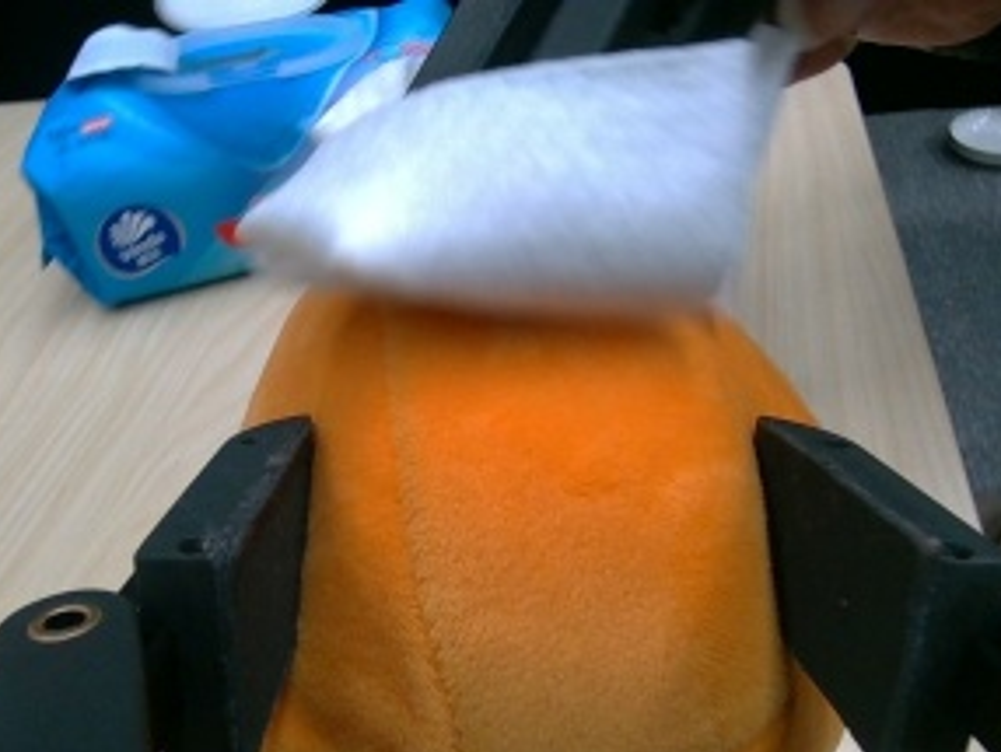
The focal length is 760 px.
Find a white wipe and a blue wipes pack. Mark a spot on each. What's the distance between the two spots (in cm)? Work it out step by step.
White wipe: pixel (530, 187), depth: about 8.3 cm
Blue wipes pack: pixel (197, 159), depth: about 29.6 cm
Gap in the image plane: about 13.5 cm
Depth gap = 29.6 - 8.3 = 21.3 cm
Straight-line distance = sqrt(gap in the image plane^2 + depth gap^2) = sqrt(13.5^2 + 21.3^2) = 25.2 cm
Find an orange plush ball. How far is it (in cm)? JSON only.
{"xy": [547, 578], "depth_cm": 7.6}
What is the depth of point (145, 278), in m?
0.319
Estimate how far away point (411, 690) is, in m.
0.072
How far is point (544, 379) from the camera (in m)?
0.085
